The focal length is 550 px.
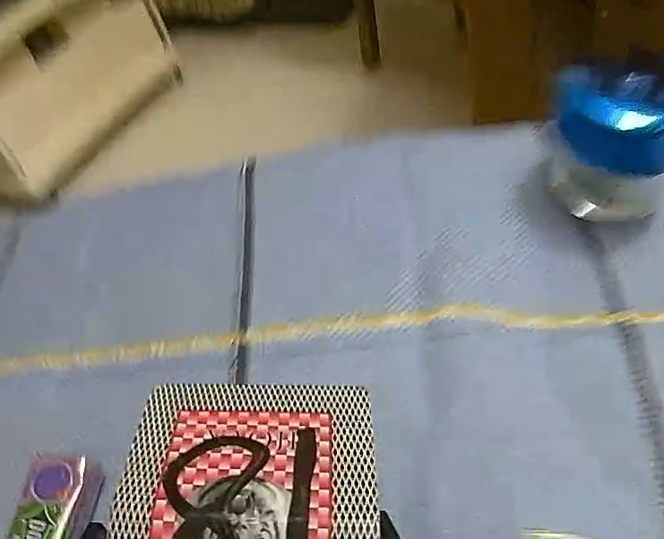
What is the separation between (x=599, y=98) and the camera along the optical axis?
22.4 cm

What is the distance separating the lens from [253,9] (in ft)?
4.898

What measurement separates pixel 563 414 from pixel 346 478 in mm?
123

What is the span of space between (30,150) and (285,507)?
1.254m

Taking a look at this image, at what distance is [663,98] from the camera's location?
0.722 feet

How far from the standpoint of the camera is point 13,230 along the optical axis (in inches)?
12.98

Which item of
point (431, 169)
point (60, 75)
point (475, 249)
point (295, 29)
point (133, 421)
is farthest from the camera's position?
point (295, 29)

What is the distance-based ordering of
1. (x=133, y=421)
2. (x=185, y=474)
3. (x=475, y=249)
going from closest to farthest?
1. (x=185, y=474)
2. (x=133, y=421)
3. (x=475, y=249)

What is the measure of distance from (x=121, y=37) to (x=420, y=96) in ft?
2.432

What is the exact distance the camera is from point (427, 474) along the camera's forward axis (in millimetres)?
181

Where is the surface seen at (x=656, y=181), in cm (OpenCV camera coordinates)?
(15.1, -4.8, 22.3)

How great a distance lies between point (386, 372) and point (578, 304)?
0.295ft

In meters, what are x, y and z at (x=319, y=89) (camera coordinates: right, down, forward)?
(-0.017, -0.428, 1.259)

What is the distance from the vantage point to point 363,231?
263mm

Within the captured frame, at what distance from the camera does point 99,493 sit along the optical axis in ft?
0.627

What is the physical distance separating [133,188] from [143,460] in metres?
0.253

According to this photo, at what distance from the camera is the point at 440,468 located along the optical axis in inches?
7.16

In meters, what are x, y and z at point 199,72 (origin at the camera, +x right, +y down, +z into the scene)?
(-0.341, -0.560, 1.445)

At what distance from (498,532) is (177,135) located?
4.006 ft

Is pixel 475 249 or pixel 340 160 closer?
pixel 475 249

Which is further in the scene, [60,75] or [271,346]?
[60,75]

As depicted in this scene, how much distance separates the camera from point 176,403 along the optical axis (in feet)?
0.379

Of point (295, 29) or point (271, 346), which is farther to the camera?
point (295, 29)
